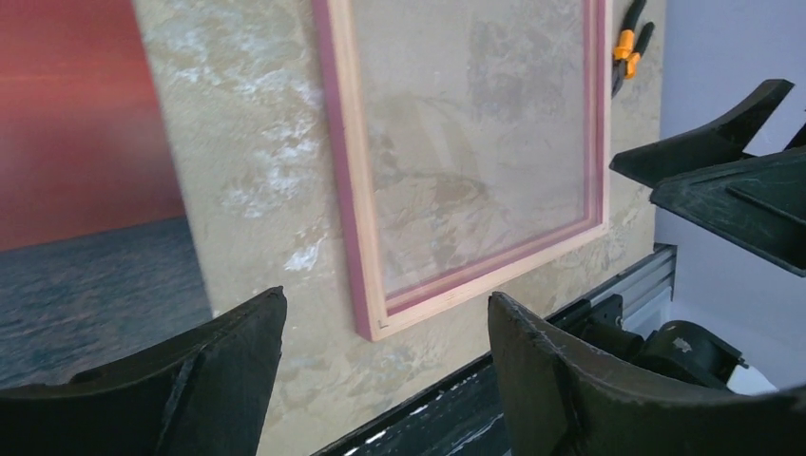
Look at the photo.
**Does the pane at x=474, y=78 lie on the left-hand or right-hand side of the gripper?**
right

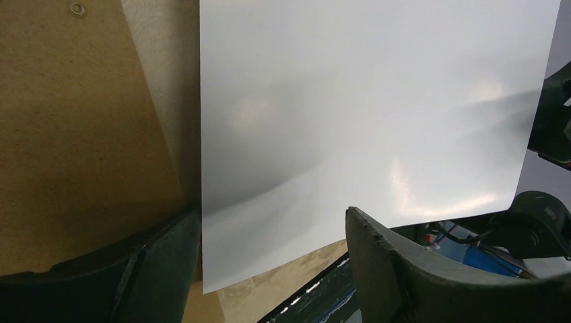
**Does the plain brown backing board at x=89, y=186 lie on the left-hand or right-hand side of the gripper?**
left

